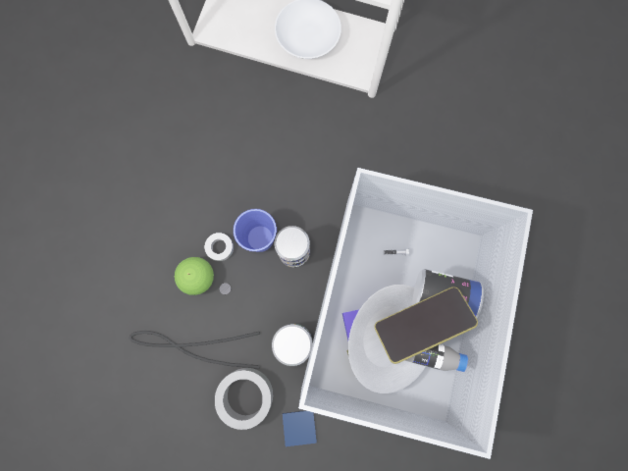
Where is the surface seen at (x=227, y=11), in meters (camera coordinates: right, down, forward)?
(-0.202, -0.521, 1.055)

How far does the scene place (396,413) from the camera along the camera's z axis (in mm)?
846

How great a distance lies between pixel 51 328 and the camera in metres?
0.935

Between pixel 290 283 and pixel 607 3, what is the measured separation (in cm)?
99.5

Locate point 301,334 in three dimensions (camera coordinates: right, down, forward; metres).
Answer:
(-0.022, 0.180, 0.828)

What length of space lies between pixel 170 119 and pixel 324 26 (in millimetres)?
411

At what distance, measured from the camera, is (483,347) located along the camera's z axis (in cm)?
80.5

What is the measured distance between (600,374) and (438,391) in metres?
0.334

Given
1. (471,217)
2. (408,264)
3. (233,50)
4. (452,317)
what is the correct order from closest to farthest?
1. (452,317)
2. (471,217)
3. (408,264)
4. (233,50)

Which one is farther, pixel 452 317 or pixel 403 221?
pixel 403 221

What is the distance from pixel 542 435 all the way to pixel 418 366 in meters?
0.285

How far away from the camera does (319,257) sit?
96.4 centimetres

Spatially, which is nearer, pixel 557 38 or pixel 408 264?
pixel 408 264

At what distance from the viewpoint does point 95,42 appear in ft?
3.446

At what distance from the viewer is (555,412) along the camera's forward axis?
0.910 m

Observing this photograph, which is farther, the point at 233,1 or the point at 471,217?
the point at 233,1

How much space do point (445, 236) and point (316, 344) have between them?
1.352 ft

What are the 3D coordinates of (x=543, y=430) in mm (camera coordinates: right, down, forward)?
(457, 388, 904)

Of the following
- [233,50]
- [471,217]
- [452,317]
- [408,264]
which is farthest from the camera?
[233,50]

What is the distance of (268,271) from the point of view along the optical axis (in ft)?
3.144

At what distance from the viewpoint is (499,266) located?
82.2 centimetres

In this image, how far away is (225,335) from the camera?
934mm

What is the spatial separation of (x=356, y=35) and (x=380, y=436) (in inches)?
34.29
